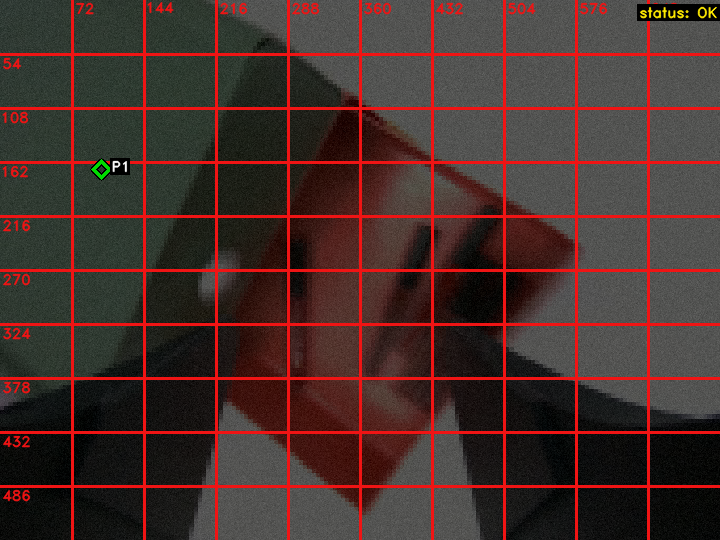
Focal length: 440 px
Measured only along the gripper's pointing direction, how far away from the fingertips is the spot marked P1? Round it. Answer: The spot marked P1 is 6 centimetres ahead.
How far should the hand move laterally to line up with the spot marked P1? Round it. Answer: 9 centimetres to the left, roughly.
